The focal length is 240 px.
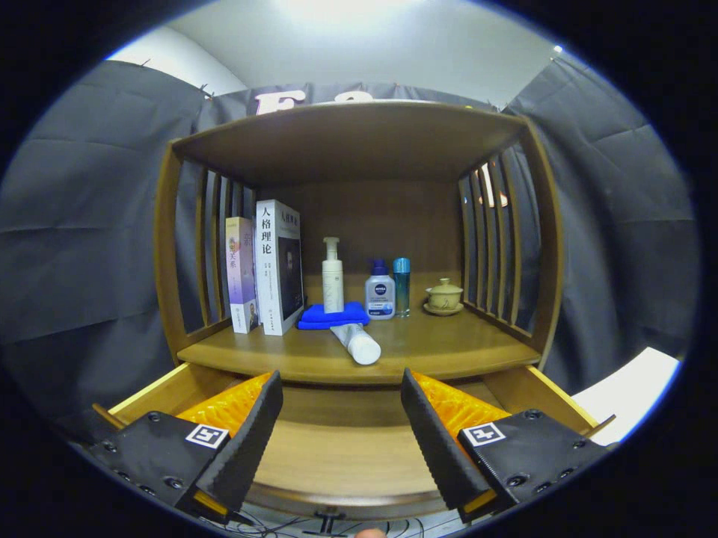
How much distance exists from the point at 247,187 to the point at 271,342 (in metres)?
0.45

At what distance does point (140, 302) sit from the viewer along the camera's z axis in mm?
592

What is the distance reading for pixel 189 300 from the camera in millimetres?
734

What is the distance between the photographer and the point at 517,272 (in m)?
0.34

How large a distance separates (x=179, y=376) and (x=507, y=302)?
0.56m

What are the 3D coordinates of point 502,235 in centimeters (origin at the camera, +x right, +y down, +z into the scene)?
(26.1, -7.2, 38.7)

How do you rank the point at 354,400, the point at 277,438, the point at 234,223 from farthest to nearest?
the point at 234,223, the point at 354,400, the point at 277,438

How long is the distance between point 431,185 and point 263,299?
1.665 feet

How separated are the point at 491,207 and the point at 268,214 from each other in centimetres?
42.9

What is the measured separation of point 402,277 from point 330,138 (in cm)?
33.9

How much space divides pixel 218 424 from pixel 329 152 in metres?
0.47

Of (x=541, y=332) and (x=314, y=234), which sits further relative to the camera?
(x=314, y=234)

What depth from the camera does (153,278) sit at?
0.66 m

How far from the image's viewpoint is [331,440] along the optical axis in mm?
246

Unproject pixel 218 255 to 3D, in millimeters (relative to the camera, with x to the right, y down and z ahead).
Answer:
(-273, -34, 420)

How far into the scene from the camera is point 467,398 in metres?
0.10

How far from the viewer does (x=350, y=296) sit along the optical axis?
0.61 metres

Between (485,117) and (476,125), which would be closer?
(485,117)

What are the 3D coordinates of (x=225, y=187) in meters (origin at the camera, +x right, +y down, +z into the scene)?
(-0.280, -0.203, 0.440)

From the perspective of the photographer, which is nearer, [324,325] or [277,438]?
[277,438]

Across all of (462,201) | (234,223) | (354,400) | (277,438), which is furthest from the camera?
(462,201)

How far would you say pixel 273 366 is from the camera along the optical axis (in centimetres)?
27.8

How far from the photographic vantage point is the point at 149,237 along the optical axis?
0.66 meters
